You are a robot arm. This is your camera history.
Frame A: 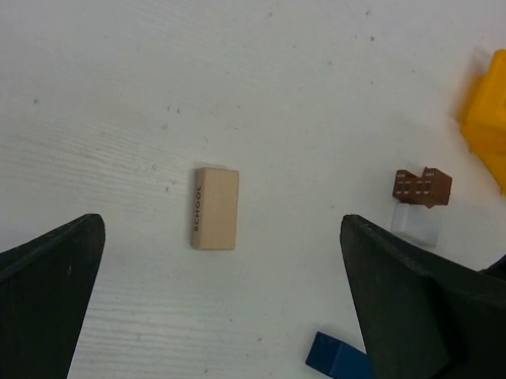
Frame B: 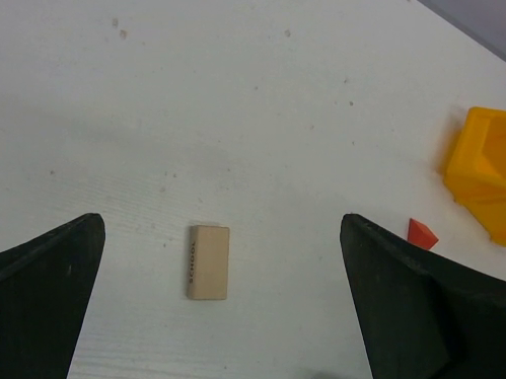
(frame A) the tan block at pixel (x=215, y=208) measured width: 3 centimetres
